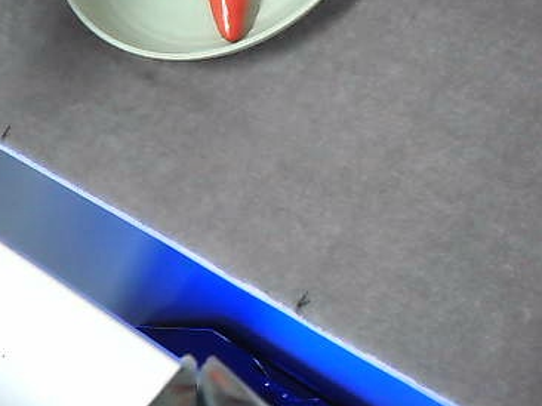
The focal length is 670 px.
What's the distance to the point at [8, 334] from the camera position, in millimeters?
Maybe 372 millimeters.

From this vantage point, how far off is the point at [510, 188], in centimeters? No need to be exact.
33 centimeters, roughly.

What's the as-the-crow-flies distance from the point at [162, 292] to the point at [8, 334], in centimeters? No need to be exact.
Just about 73 centimeters.

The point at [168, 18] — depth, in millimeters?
Looks like 399 millimeters.

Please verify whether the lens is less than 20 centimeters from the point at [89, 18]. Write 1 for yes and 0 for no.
0

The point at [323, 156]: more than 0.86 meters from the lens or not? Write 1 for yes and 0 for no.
0

